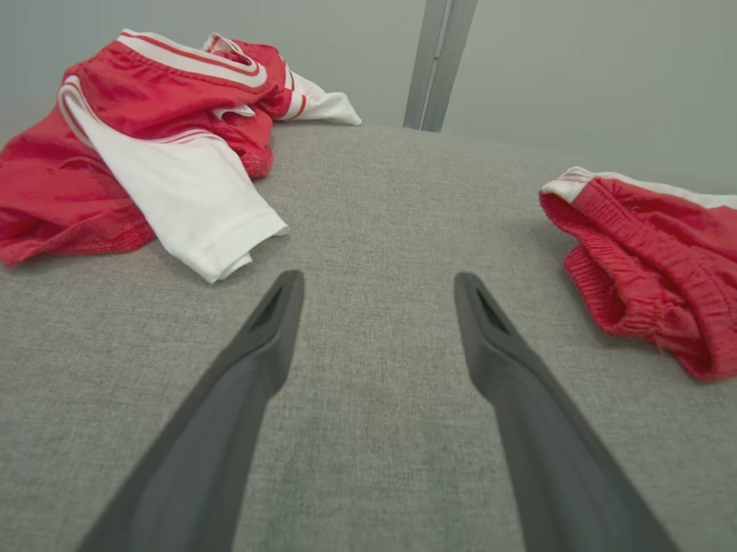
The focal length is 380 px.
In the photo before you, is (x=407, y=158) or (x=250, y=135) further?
(x=407, y=158)

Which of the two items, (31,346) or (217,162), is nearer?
(31,346)

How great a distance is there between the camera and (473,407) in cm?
16.0

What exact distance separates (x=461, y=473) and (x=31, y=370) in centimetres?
17.5

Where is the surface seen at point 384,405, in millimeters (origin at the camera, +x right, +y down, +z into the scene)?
(7, 53, 156)

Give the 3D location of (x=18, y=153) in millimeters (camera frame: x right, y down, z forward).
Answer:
(-227, -79, 230)

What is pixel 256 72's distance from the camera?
0.998 ft

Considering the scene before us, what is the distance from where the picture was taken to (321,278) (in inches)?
7.78

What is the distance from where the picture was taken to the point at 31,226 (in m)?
0.18

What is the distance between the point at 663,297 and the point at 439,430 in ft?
0.40

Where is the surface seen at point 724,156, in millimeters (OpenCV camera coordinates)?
(747, -252, 749)

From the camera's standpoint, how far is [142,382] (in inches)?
5.89

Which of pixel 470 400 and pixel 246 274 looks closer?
pixel 470 400

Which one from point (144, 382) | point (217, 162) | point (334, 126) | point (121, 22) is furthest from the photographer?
point (121, 22)

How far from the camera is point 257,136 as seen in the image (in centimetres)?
25.9

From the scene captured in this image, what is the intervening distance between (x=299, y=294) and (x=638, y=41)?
2.616 feet

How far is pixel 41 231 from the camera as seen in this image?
0.596ft

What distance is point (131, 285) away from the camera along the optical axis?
0.18 m

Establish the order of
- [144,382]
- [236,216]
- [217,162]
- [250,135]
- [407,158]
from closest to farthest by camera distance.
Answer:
[144,382] < [236,216] < [217,162] < [250,135] < [407,158]

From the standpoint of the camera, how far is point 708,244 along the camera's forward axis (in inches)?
7.72

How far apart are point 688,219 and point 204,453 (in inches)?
10.30

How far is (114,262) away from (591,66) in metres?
0.77

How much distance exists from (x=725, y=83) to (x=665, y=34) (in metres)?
0.17
